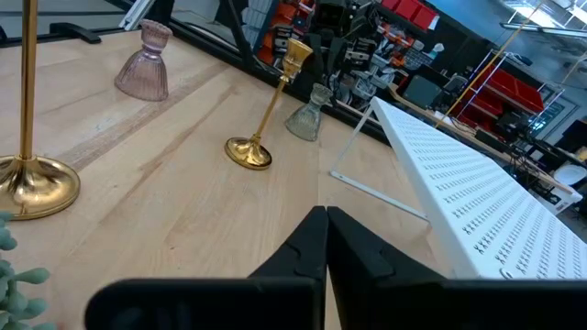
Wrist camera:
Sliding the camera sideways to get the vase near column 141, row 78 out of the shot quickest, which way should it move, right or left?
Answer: right
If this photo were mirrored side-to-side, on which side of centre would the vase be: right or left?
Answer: right
